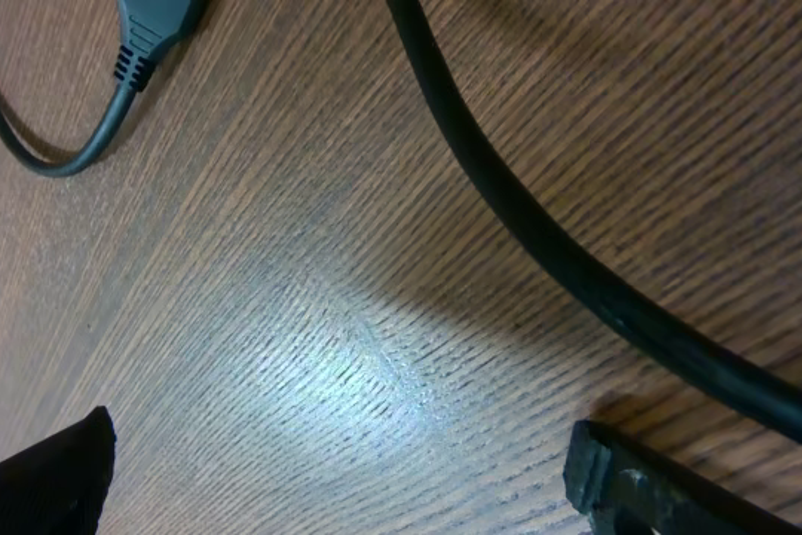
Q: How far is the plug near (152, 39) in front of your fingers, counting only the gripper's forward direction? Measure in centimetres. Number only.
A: 7.5
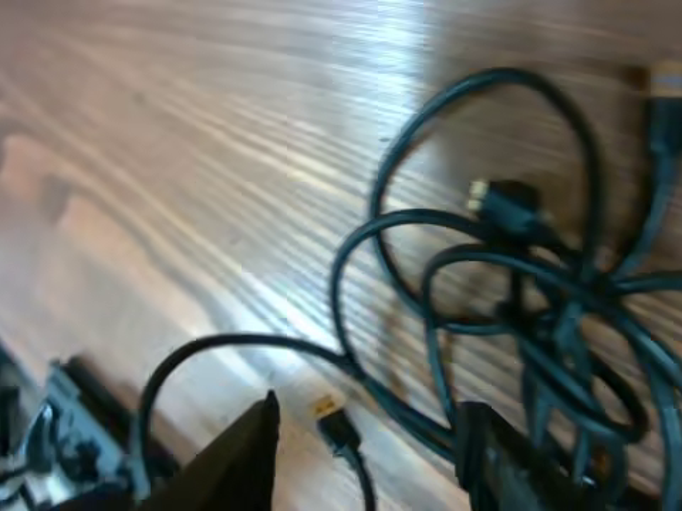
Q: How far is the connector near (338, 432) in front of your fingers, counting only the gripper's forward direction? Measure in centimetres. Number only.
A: 9.8
